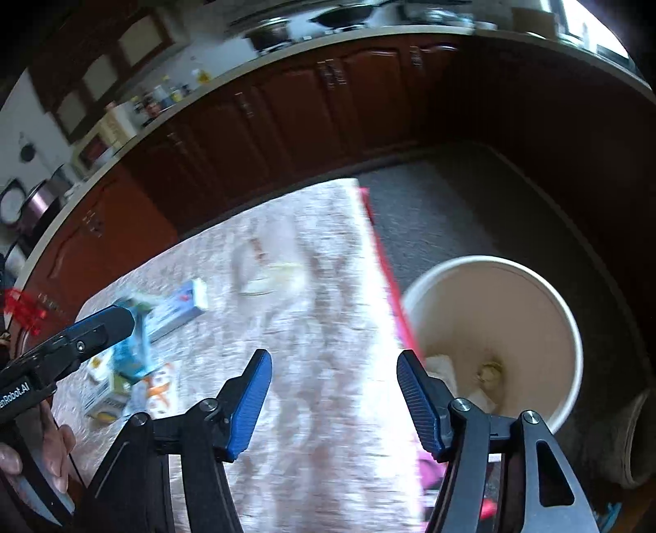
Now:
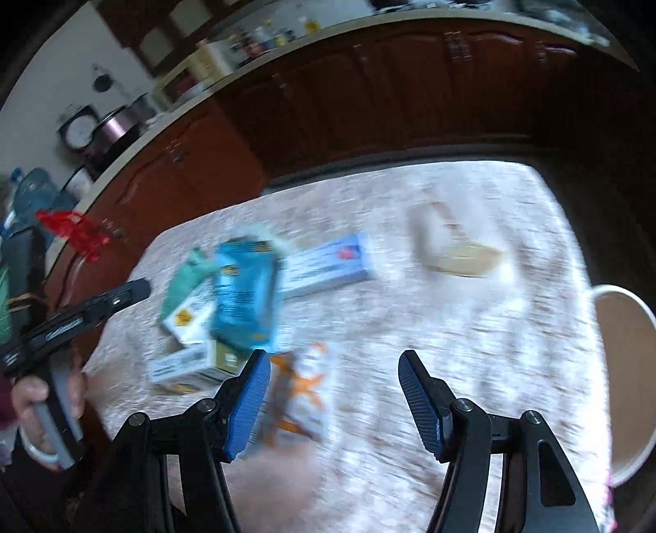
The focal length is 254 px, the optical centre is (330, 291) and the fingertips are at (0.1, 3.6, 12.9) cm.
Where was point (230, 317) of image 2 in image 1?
[120, 355]
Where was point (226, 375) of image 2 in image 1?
[125, 398]
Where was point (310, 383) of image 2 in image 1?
[160, 389]
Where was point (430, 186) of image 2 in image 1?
[251, 227]
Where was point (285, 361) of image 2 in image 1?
[149, 379]
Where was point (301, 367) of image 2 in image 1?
[155, 380]
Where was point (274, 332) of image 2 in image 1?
[148, 362]
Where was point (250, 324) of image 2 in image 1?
[129, 357]
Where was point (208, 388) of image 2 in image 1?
[119, 413]
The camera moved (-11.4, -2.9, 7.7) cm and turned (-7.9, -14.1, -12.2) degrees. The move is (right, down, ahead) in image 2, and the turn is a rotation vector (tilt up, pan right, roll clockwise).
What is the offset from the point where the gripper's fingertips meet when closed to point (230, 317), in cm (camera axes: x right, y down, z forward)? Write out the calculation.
Same point in image 1: (120, 355)
Lens distortion: too large to triangulate
Depth ~ 20.6 cm
Right of the camera ~ -8.6 cm
Down from the camera ~ 2.2 cm
From the fingertips = (right, down, depth) - fingertips = (-8.6, 2.2, 20.6) - (0.1, 3.6, 12.9) = (-8.7, -1.4, 7.7) cm
Would the fingertips close on that exact spot? no
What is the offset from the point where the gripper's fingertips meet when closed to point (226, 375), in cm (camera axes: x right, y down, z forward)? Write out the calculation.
Same point in image 1: (125, 398)
Lens distortion: too large to triangulate
Depth ~ 20.0 cm
Right of the camera ~ -9.0 cm
Down from the camera ~ 7.3 cm
From the fingertips = (right, down, depth) - fingertips = (-9.0, 7.3, 20.0) - (0.1, 3.6, 12.9) = (-9.1, 3.7, 7.1) cm
Would the fingertips close on that exact spot? no
